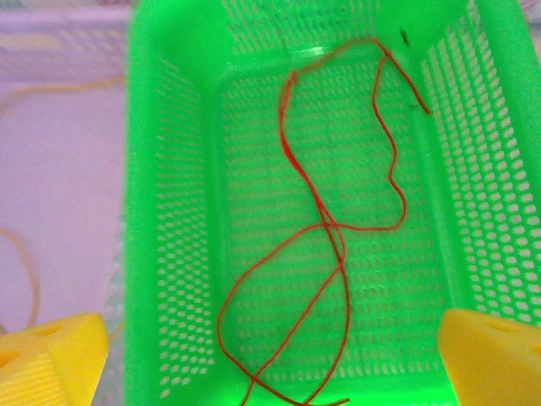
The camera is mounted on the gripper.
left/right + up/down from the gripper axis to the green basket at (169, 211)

left 2.8in and down 1.4in

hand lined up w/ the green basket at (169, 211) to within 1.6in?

no

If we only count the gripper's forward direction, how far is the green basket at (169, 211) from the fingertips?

about 5.5in

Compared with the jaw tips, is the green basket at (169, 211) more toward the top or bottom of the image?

top

